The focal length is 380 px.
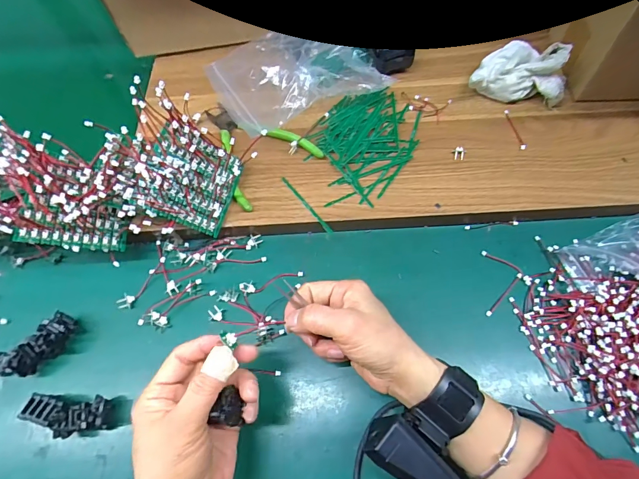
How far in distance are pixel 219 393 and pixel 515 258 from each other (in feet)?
1.017

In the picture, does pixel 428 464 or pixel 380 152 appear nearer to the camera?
pixel 428 464

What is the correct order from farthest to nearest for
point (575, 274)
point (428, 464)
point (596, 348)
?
point (575, 274) → point (596, 348) → point (428, 464)

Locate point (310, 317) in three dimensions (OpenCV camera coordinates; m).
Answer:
(-0.006, 0.057, 0.275)

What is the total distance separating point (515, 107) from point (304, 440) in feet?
1.380

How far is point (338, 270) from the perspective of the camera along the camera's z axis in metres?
0.394

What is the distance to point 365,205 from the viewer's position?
389mm

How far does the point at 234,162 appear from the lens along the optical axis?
0.397 m

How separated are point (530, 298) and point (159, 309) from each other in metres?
0.370

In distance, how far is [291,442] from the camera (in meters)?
0.331

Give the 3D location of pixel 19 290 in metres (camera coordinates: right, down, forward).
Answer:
(-0.304, 0.053, 0.417)

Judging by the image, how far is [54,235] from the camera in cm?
36.3

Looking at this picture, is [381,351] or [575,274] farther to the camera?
[575,274]

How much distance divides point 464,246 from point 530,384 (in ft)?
0.476

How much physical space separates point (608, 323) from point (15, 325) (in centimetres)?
56.9

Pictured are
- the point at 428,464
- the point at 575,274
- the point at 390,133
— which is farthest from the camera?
the point at 390,133

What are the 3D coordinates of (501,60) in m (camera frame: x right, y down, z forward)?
(0.210, -0.207, 0.415)

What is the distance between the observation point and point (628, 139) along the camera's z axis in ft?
1.296

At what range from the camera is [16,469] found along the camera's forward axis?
0.347 m

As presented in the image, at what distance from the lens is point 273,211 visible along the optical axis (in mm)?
396

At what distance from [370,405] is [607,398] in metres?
0.210

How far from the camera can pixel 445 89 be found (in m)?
0.448
